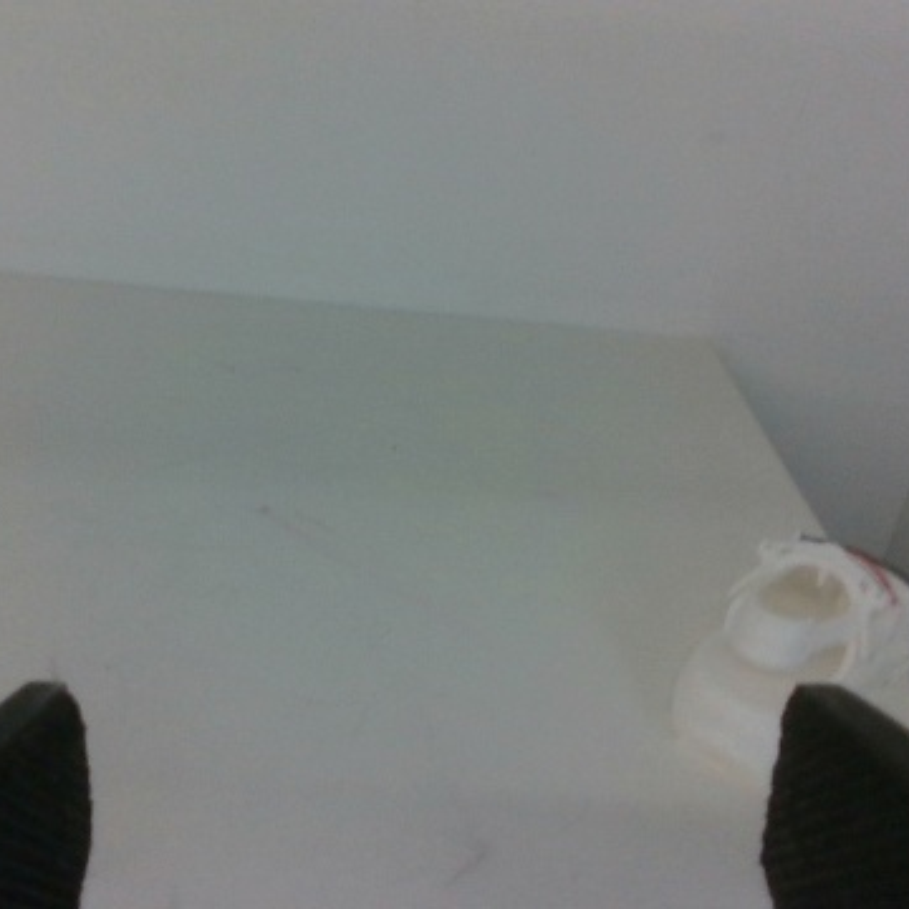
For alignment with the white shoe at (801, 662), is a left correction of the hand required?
no
